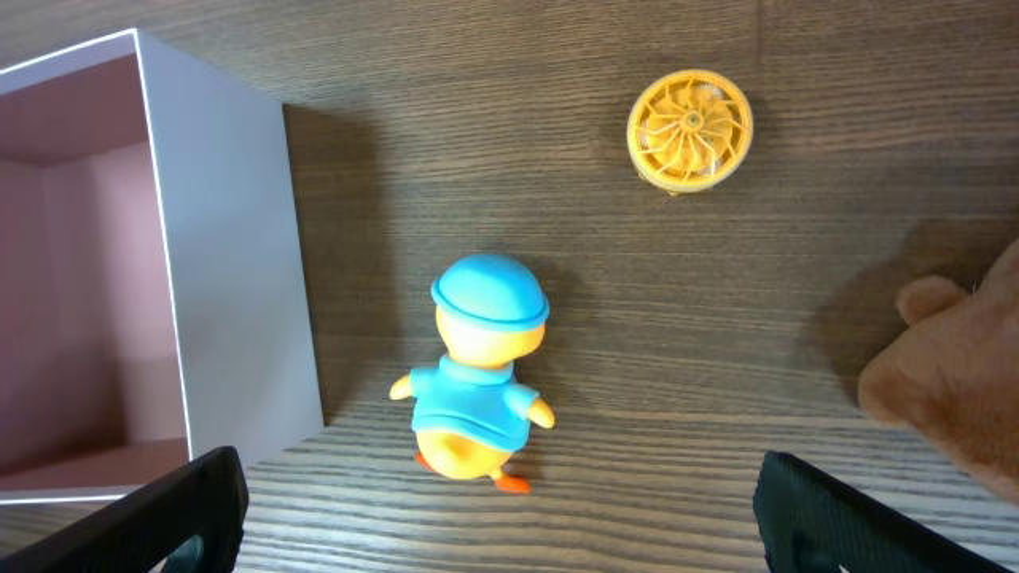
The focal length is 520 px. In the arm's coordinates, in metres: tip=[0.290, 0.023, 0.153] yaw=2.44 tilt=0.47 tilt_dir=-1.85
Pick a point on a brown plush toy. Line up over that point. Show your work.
Brown plush toy: at (940, 384)
Going straight down, the gripper lands at: (575, 353)
Offset right in the image ≈ 0.131 m
Offset up in the image ≈ 0.000 m
Image right, in the arm's axes = (cos(yaw), sin(yaw)) = (cos(2.44), sin(2.44)) = (-0.764, 0.645)
Image up, in the arm's axes = (-sin(yaw), cos(yaw)) = (-0.645, -0.764)
Move = offset right · image right + offset up · image up = 0.131 · (-0.764, 0.645) + 0.000 · (-0.645, -0.764) = (-0.100, 0.084) m
Goal = tip + move = (0.290, 0.023) + (-0.100, 0.084) = (0.190, 0.107) m
Length of the move = √((-0.100)² + 0.084²) = 0.131 m
Lined up before moving (within 0.02 m)? 0.131 ≥ 0.02, so no
